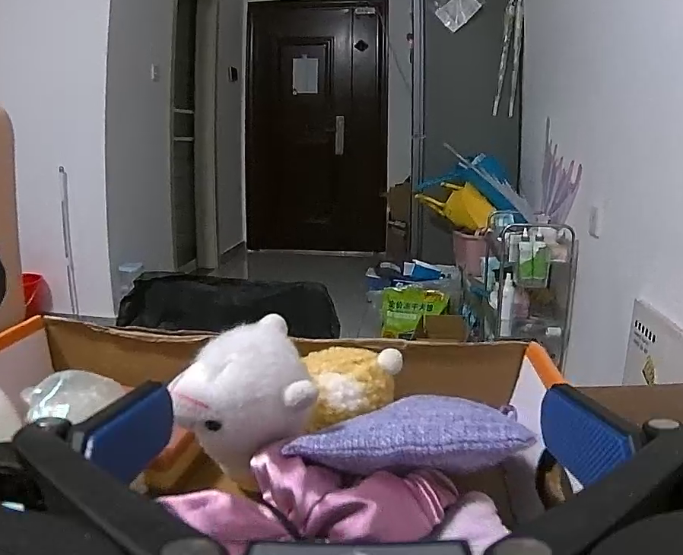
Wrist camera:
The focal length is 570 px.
The estimated depth of the point at (222, 396) from the camera is 0.7 ft.
The estimated depth of the point at (255, 49) from the camera is 14.7 ft.
The estimated depth of the point at (302, 271) from the camera is 14.0 ft.
